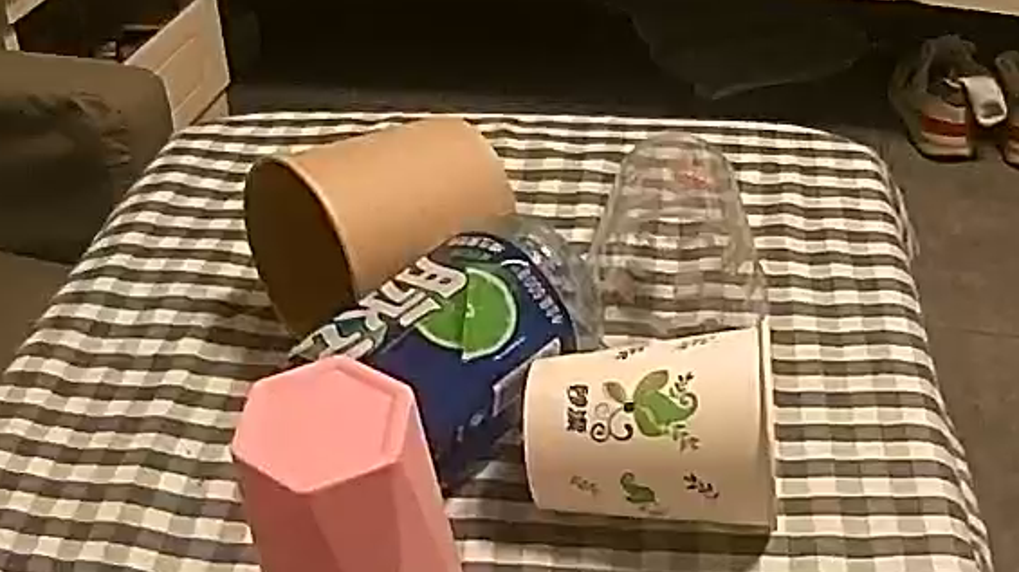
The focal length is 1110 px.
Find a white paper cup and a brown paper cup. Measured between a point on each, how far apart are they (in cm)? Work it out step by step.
White paper cup: at (657, 426), depth ≈ 34.7 cm
Brown paper cup: at (347, 213), depth ≈ 40.3 cm
Difference in the image plane ≈ 13.3 cm
Depth difference = 40.3 - 34.7 = 5.6 cm
Straight-line distance = √(difference in the image plane² + depth difference²) = √(13.3² + 5.6²) = 14.4 cm
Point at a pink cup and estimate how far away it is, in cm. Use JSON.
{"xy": [358, 556], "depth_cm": 28.8}
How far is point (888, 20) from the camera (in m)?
1.706
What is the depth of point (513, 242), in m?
0.400
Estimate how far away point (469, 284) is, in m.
0.382
